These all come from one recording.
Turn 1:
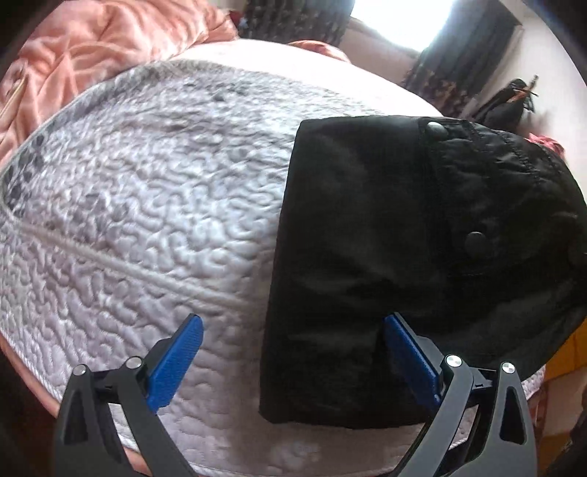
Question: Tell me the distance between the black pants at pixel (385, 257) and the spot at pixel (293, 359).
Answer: 0.073 m

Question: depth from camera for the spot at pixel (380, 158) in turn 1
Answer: 0.136 m

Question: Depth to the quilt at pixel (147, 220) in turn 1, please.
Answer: 0.196 m

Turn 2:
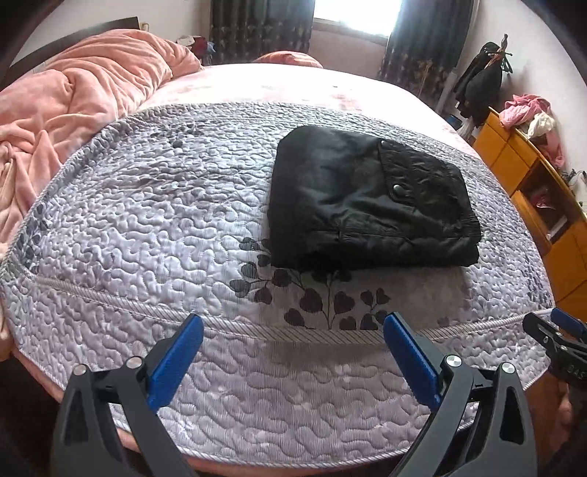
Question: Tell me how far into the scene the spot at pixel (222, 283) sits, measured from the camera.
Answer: 0.257 m

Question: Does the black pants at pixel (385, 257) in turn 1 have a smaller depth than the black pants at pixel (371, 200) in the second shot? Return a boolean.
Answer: true

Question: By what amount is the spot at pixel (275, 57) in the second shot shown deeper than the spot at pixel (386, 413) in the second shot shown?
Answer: 1.062 m

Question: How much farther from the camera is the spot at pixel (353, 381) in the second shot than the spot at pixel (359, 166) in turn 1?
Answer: 0.076 m

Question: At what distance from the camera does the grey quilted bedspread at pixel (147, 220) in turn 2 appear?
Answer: 0.292 m

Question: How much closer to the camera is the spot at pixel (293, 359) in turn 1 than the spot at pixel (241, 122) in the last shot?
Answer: 0.370 m

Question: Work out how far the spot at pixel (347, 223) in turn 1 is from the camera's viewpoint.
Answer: 0.127 m

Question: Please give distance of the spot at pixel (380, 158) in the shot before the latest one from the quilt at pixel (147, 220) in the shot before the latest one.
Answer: 0.220 m

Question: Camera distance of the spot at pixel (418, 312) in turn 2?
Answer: 0.260 m

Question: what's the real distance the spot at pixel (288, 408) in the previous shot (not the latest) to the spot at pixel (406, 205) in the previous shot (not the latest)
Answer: 0.133 m

